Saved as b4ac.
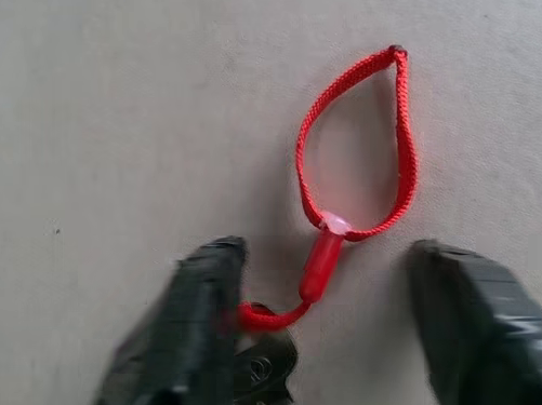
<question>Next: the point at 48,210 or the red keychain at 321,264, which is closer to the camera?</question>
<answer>the red keychain at 321,264</answer>
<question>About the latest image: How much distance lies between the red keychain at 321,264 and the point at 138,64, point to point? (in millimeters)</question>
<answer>81 millimetres</answer>
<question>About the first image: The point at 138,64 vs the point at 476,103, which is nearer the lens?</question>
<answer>the point at 476,103</answer>
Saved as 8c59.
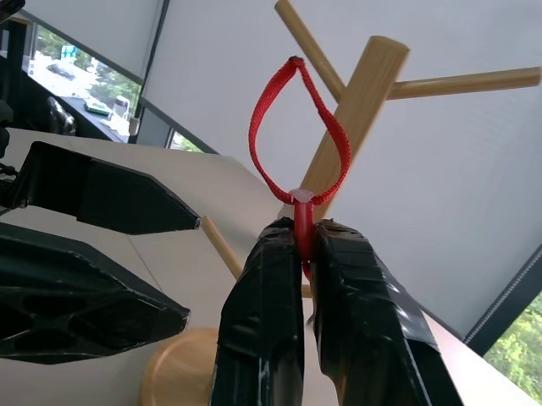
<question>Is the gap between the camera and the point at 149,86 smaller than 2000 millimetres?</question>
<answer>yep</answer>
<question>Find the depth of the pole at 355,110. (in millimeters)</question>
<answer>163 millimetres</answer>
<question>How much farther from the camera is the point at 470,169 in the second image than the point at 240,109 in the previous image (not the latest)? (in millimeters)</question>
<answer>496 millimetres</answer>
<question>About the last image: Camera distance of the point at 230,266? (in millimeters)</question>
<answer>209 millimetres</answer>
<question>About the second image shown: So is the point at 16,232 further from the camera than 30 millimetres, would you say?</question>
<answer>yep</answer>
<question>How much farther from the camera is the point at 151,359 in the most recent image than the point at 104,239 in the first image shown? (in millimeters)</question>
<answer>146 millimetres</answer>
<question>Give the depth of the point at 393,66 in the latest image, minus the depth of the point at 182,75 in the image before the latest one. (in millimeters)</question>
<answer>31 millimetres</answer>
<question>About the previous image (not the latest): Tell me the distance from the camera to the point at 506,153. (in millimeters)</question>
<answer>102 millimetres</answer>
